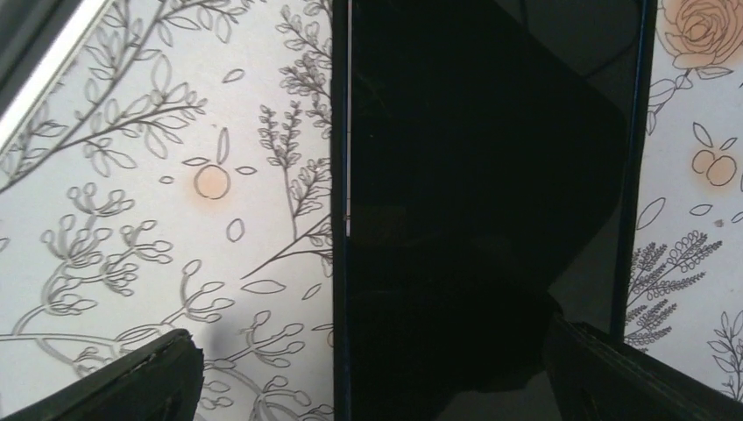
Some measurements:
In the left-right direction, how far is the thin dark-blue case located at (491, 175) from the fingers, in inches?
right 1.1 inches
In the picture from the camera on the wrist, what's the up/down difference between the thin dark-blue case located at (491, 175) and the gripper's direction line, in inches?
up 1.5 inches
Measured only along the gripper's pointing direction, how far away from the fingertips is the thin dark-blue case located at (491, 175), in inches?
0.9 inches
